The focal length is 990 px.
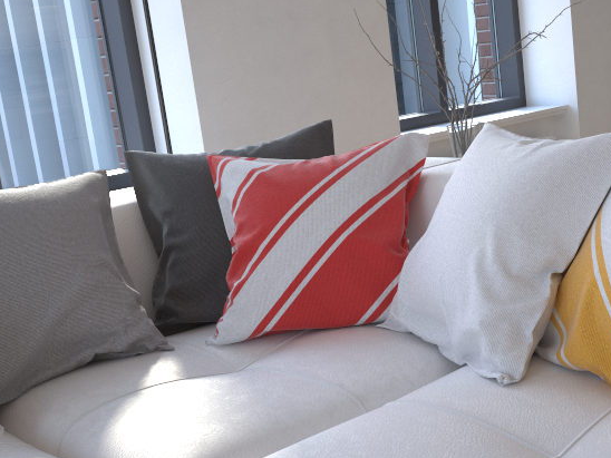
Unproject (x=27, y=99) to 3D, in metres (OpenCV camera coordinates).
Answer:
(-1.01, -0.47, 3.77)

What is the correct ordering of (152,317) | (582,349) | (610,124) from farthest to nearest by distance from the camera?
(610,124) → (152,317) → (582,349)

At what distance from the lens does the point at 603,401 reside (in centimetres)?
156

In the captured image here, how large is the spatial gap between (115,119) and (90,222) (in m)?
1.80

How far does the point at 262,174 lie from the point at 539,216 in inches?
29.4

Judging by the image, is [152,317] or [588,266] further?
[152,317]

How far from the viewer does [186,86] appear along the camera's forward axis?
369cm

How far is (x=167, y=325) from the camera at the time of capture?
2.36 m

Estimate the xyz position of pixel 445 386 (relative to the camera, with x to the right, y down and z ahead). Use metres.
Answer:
(0.25, 0.28, 1.72)

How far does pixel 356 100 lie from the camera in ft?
13.6

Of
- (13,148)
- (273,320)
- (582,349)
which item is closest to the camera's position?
(582,349)

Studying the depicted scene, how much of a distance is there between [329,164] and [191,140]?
5.17 ft

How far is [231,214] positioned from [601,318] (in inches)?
39.9

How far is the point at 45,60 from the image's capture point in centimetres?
380

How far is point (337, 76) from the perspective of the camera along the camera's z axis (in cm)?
407

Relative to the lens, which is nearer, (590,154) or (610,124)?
(590,154)

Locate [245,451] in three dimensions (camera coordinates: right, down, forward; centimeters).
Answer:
(-10, 37, 164)

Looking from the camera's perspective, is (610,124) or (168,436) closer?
(168,436)

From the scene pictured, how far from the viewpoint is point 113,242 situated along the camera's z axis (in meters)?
2.35

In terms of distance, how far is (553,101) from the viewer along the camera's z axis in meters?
5.21

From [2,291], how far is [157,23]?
1915 millimetres

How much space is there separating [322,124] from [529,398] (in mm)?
1178

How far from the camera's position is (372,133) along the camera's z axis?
4209 mm
